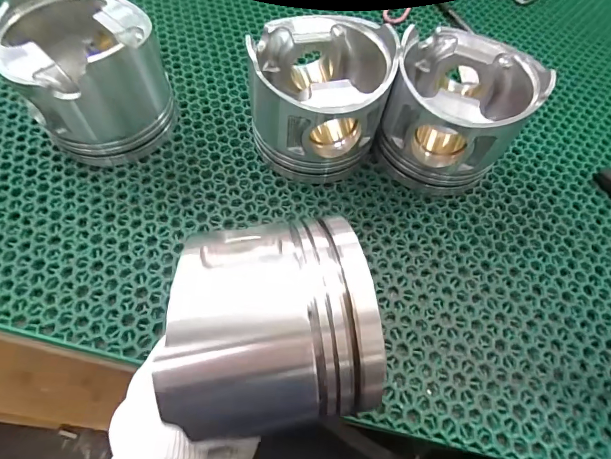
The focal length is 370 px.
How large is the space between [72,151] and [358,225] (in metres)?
0.259

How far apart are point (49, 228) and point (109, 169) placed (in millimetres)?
68

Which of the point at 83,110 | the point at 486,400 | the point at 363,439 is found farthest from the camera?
the point at 363,439

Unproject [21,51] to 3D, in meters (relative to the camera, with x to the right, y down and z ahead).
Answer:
(-0.204, -0.128, 0.263)

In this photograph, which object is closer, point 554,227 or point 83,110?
point 83,110

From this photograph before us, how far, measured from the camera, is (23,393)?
0.626 m

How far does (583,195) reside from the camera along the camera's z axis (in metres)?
0.342

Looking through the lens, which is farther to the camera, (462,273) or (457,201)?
(457,201)

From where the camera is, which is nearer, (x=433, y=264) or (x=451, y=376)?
(x=451, y=376)

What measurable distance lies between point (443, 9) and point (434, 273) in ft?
1.191

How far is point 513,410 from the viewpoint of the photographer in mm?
254

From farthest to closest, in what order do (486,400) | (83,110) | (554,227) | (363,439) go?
(363,439), (554,227), (83,110), (486,400)

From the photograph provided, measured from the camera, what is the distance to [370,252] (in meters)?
0.303

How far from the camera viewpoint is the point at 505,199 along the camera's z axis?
0.334 metres

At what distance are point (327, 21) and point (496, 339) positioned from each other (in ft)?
0.922

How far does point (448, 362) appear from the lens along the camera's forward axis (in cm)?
26.6

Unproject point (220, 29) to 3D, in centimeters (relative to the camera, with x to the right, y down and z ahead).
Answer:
(-9.7, -22.9, 42.1)

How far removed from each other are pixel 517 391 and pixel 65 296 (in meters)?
0.332

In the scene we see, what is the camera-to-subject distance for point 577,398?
0.850 feet

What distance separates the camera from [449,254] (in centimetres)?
30.7

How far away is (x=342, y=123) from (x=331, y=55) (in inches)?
2.50

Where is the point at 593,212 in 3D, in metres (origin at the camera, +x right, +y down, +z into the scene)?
(0.260, -0.015, 0.333)

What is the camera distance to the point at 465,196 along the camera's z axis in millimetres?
334
